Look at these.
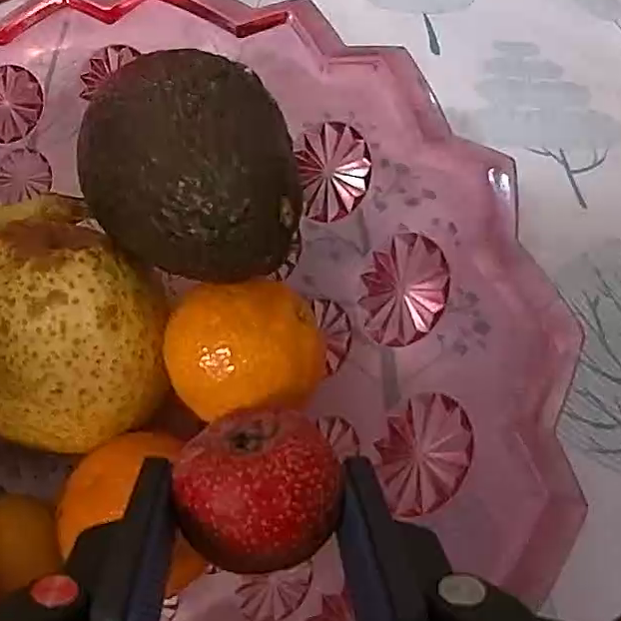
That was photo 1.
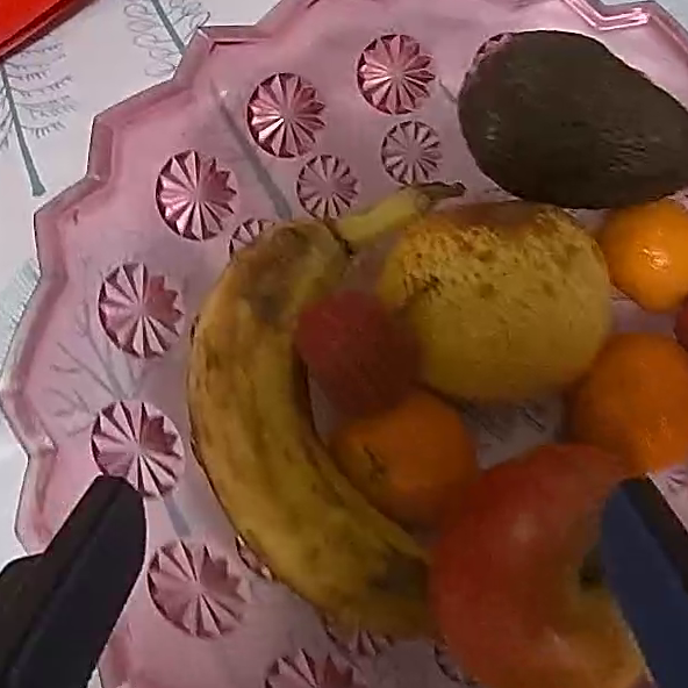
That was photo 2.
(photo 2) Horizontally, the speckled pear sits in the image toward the right.
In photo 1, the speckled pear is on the left.
